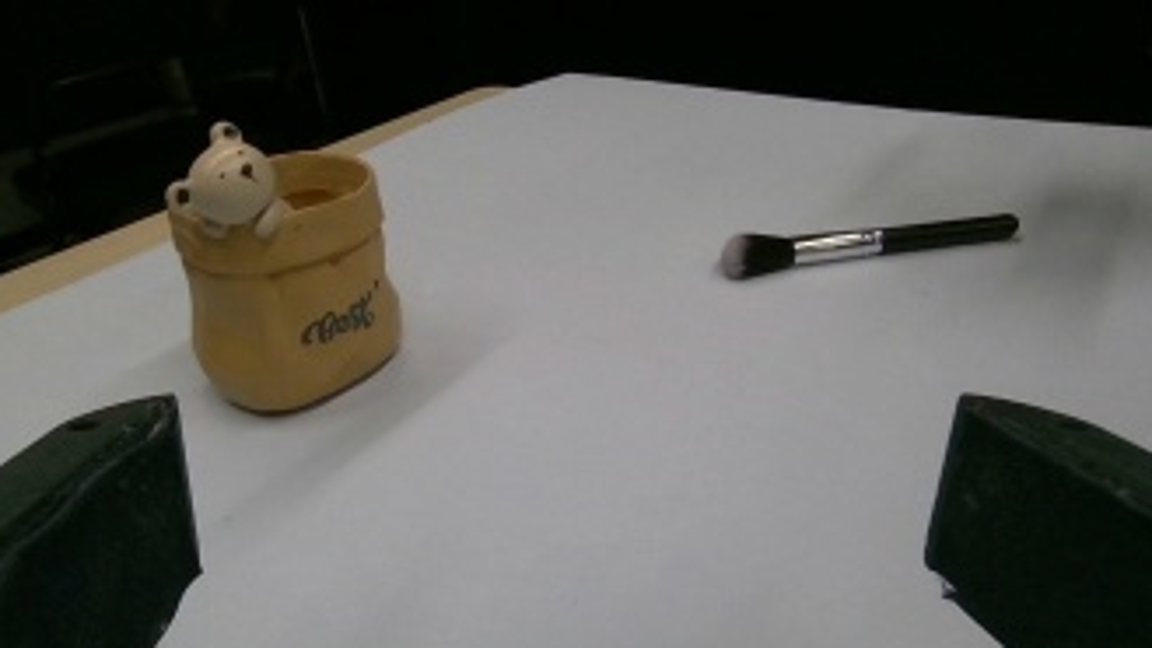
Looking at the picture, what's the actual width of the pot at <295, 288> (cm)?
About 7.3 centimetres
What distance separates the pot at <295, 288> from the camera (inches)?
About 10.7 inches
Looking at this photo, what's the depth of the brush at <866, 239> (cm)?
About 36.9 centimetres
